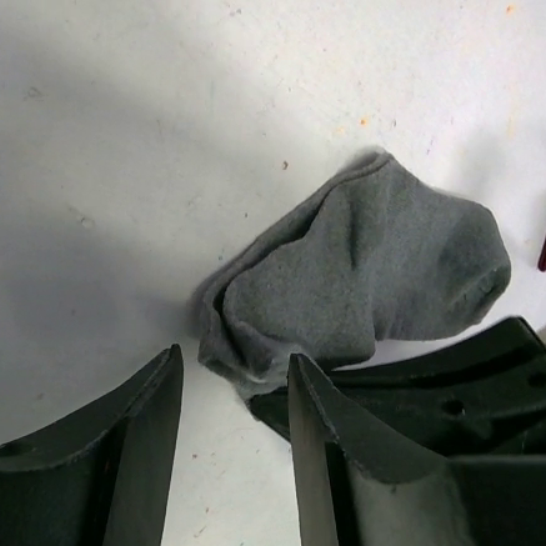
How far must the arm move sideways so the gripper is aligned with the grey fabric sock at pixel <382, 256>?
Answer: 6.5 centimetres right
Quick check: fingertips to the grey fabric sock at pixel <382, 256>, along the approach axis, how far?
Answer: 8.2 centimetres
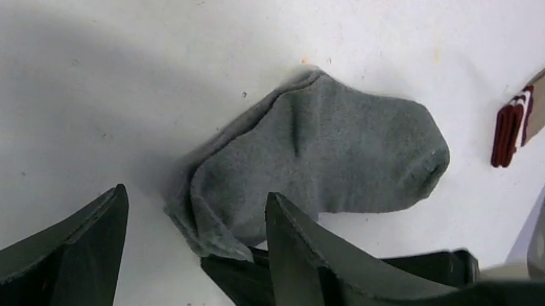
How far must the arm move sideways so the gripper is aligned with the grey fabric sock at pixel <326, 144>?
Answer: 7.6 centimetres right
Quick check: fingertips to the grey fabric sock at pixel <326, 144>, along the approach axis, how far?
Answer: 8.6 centimetres
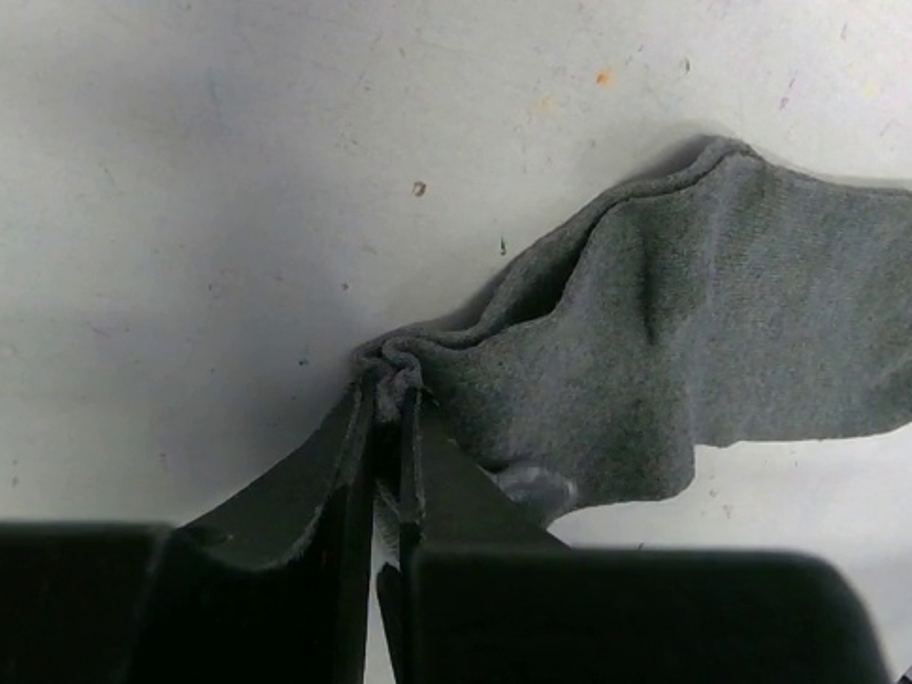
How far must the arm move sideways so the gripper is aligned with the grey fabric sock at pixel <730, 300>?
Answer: 8.6 centimetres right
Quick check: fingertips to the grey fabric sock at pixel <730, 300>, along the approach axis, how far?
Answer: 4.5 centimetres
